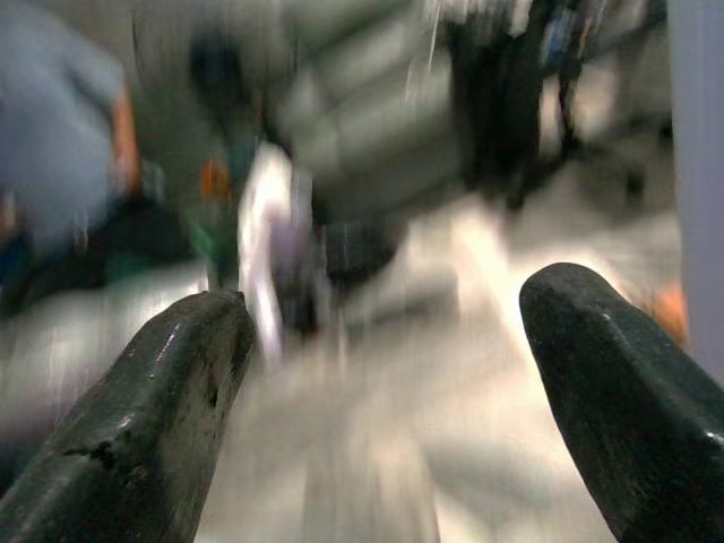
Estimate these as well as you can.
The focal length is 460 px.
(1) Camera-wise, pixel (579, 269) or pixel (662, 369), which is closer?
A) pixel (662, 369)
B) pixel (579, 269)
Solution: A
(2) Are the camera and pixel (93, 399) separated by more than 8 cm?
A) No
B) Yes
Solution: A
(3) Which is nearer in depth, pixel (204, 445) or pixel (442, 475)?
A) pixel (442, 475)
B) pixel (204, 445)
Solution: B
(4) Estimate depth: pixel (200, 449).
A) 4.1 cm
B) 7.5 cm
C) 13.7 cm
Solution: B
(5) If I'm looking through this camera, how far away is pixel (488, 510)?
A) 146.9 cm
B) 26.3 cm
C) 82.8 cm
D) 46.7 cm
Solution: C
